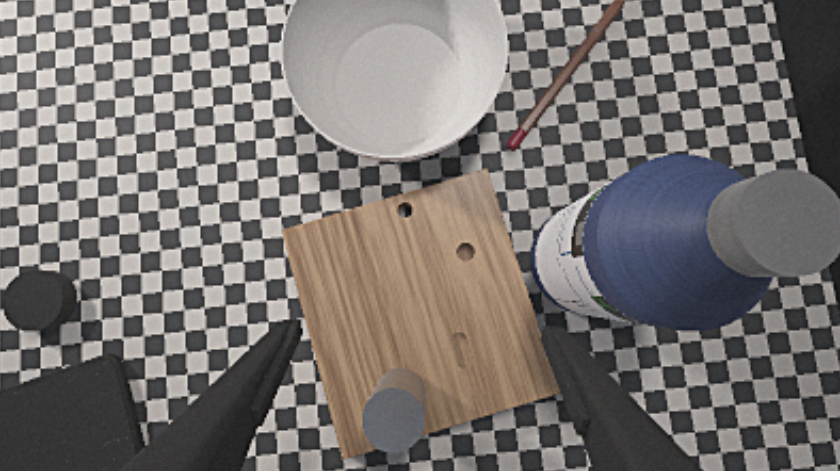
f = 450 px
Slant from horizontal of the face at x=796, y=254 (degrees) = 0
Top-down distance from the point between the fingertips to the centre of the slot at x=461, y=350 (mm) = 33
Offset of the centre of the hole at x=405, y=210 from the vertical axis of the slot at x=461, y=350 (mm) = 93
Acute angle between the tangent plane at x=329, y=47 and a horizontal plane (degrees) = 52
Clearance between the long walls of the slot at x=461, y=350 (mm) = 11
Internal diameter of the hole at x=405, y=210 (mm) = 10
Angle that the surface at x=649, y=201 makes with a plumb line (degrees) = 34
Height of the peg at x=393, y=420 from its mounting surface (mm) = 55
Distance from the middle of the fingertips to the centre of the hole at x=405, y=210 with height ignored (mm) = 63
